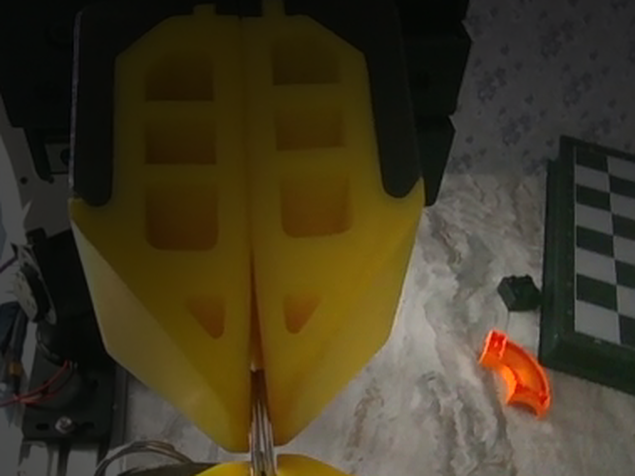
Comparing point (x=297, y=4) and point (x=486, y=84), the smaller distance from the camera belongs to point (x=297, y=4).
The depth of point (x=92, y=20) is 10.2 centimeters.
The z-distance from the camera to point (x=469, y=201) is 81.1 centimeters.
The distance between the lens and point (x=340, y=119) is 10.1 centimeters.
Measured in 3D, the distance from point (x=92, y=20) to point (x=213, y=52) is 2.1 centimeters.
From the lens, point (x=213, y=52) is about 10.2 centimeters away.
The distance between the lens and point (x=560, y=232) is 74.0 centimeters.
